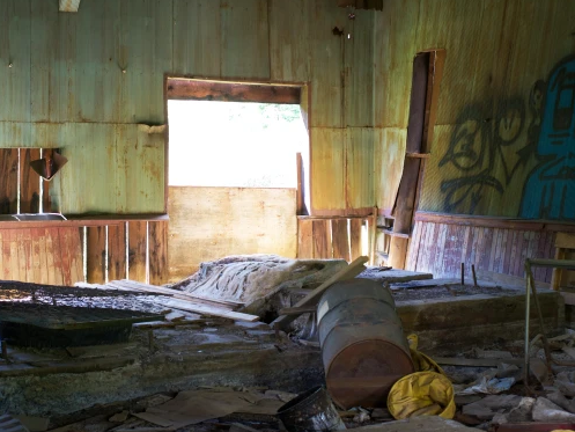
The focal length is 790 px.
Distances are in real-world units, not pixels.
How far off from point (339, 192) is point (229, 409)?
710 cm

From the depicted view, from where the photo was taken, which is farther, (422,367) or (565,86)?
(565,86)

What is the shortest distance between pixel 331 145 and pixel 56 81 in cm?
445

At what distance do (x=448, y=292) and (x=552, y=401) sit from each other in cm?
291

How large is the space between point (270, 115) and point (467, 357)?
14037 millimetres

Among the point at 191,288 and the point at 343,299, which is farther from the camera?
the point at 191,288

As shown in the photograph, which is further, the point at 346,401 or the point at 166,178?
the point at 166,178

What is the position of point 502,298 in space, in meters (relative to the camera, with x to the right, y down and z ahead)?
(2.43, 0.93, 8.98)

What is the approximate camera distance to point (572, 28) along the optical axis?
31.9ft

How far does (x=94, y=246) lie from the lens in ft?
36.5

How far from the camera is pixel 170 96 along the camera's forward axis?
11997 mm

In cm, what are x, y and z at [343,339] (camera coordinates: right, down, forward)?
(45, 99, 636)

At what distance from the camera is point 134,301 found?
8.78m

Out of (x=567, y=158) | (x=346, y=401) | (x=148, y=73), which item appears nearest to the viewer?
(x=346, y=401)

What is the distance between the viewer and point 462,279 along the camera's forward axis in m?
9.88

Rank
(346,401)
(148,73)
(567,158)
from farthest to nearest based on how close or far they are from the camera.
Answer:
(148,73) > (567,158) > (346,401)

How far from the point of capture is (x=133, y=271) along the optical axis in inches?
451

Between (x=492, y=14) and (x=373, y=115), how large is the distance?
2964 millimetres

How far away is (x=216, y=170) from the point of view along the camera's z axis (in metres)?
20.6

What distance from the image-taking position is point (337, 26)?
1287cm

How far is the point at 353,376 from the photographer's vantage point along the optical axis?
6.36m

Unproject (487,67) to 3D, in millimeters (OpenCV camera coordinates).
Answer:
(2760, -2043, 10925)

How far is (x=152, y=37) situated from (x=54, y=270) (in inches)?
144
